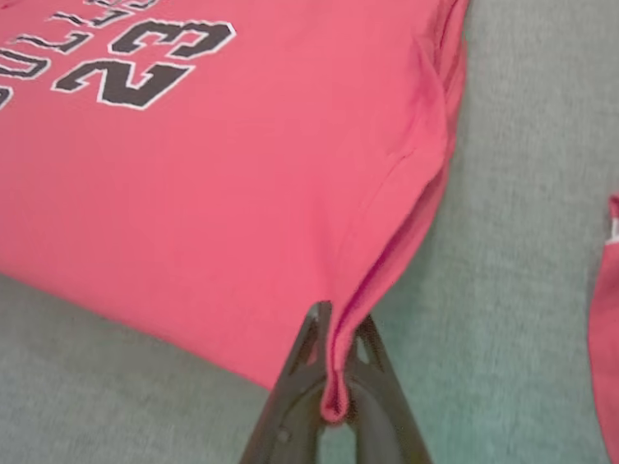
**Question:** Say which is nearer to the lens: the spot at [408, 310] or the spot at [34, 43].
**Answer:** The spot at [408, 310] is closer to the camera.

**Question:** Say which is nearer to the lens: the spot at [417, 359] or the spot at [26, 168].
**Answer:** The spot at [417, 359] is closer to the camera.

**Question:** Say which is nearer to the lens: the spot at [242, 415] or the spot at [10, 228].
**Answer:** The spot at [242, 415] is closer to the camera.

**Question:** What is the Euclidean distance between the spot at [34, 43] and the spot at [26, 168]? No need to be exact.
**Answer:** Looks like 5 inches.

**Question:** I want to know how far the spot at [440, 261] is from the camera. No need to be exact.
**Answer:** Its depth is about 6 inches.

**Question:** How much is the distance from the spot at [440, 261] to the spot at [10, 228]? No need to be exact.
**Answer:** 7 inches or so.

